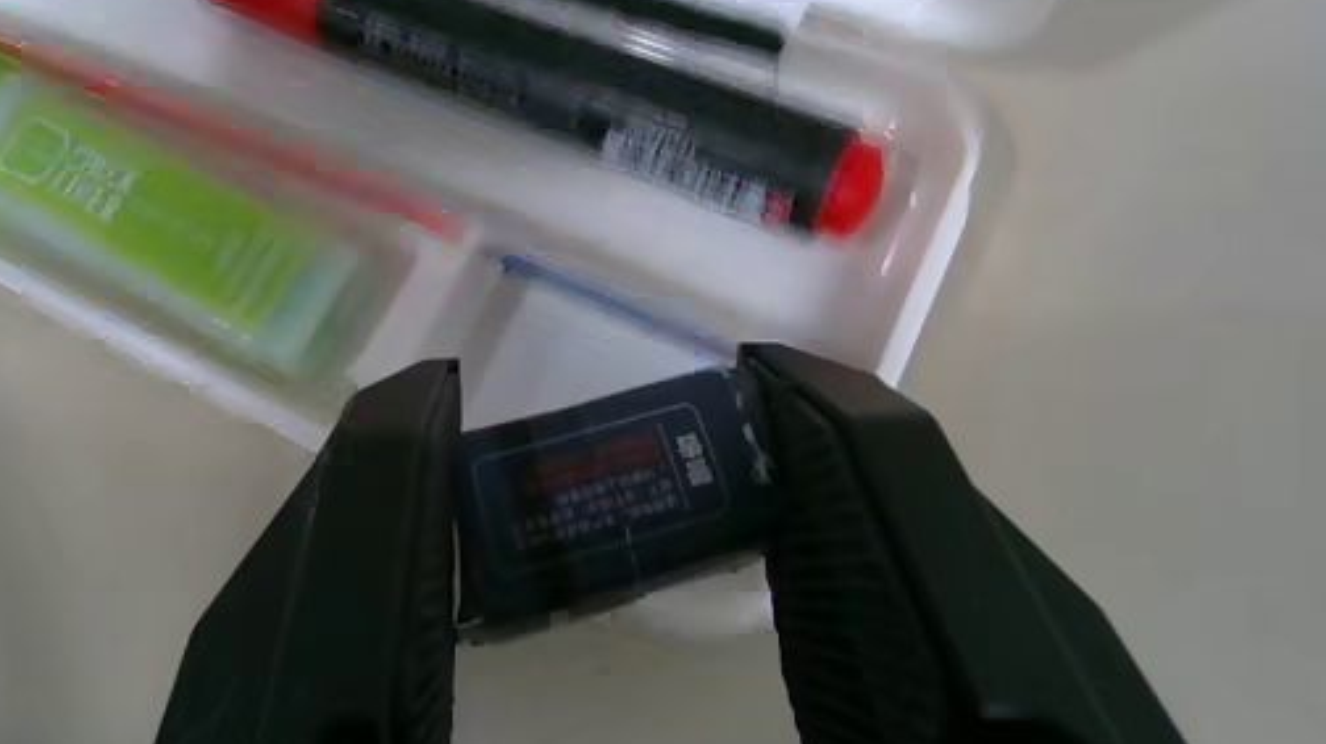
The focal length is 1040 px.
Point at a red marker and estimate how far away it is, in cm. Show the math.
Position in the image: (780, 166)
Edge pixels: (519, 120), (551, 28)
Size in the image = √((551 - 519)² + (120 - 28)²) = 97 px
Actual size ≈ 1.5 cm
Depth = focal length × actual size / size in the image = 1040 × 1.5 / 97 = 16.1 cm
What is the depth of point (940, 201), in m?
0.159
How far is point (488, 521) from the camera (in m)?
0.086
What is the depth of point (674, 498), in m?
0.089
